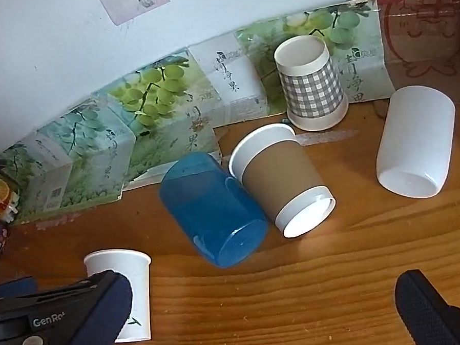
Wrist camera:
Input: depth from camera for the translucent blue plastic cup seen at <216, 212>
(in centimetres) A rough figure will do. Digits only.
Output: 27
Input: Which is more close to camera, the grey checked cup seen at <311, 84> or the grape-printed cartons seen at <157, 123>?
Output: grey checked cup
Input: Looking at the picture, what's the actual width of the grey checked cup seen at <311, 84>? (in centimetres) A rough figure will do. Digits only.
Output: 6
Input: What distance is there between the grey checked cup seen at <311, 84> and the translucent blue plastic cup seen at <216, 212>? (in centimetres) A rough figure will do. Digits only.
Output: 15
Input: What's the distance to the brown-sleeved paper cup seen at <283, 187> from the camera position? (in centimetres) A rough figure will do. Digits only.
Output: 25
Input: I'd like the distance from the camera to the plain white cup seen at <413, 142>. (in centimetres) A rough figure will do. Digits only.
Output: 24
